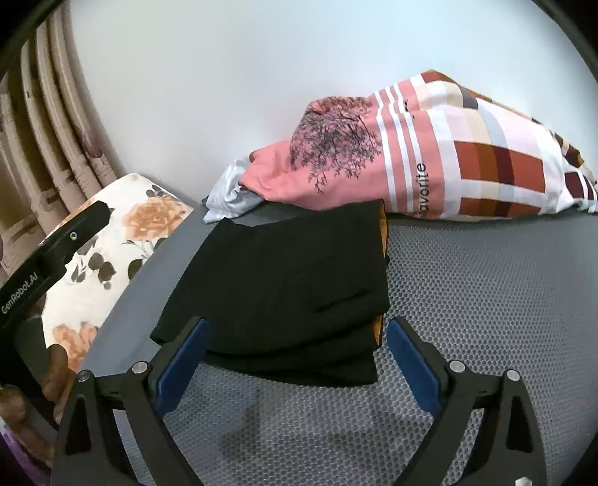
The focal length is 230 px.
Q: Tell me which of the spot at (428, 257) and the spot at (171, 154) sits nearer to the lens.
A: the spot at (428, 257)
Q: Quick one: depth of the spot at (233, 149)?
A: about 51 centimetres
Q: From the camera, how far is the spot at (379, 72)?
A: about 30 centimetres
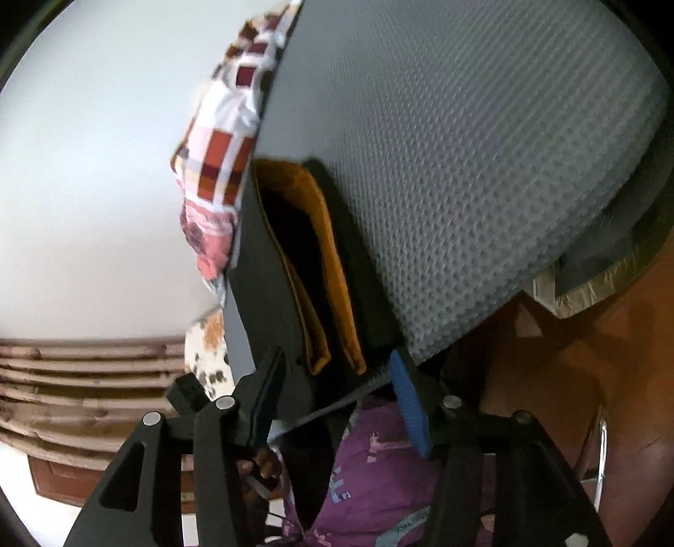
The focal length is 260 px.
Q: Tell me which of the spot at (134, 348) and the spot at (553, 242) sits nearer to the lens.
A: the spot at (553, 242)
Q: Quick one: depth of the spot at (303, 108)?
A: about 25 centimetres
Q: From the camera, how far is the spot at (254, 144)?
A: about 45 centimetres
